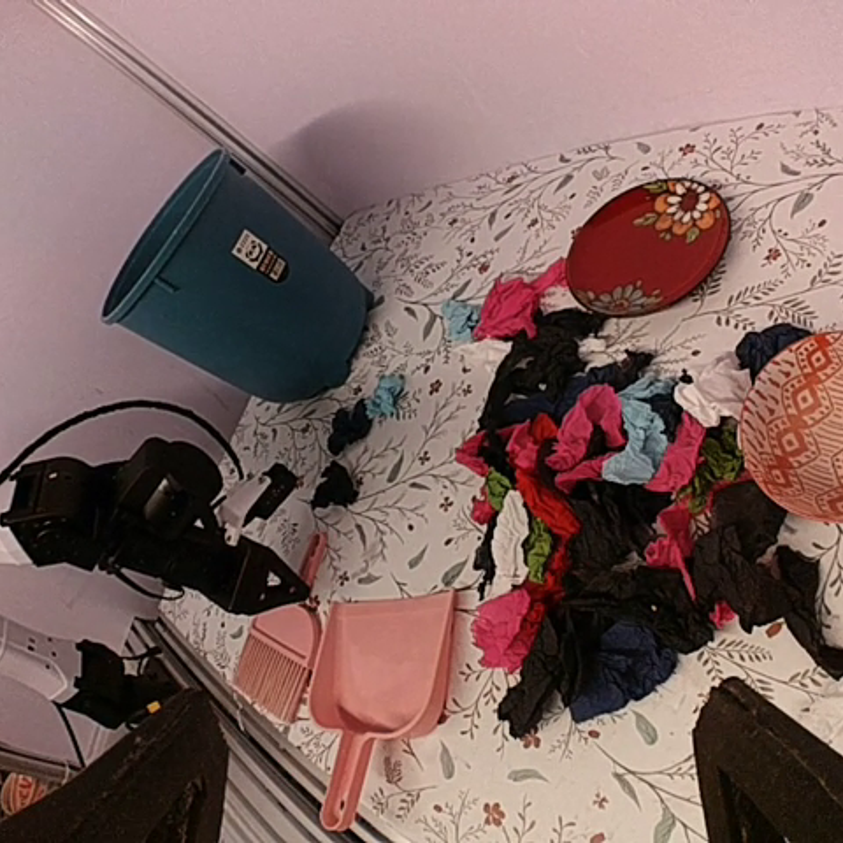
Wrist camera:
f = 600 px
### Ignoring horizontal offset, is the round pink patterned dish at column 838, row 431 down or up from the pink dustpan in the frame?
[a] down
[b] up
[b]

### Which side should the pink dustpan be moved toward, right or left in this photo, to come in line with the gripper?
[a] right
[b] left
[a]

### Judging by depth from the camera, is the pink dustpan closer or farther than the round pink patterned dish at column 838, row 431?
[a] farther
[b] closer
[a]

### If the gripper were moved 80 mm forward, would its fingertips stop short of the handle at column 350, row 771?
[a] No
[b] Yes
[b]

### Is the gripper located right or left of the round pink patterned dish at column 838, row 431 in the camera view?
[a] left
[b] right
[a]

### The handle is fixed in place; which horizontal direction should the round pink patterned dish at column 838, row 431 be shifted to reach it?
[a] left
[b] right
[a]

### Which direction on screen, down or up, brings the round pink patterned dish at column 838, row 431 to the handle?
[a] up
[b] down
[b]

